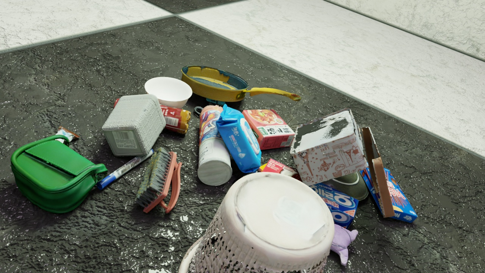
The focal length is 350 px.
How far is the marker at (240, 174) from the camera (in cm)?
77.8
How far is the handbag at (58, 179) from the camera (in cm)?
61.2
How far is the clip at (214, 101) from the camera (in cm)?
96.4
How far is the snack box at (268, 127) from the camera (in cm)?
89.6
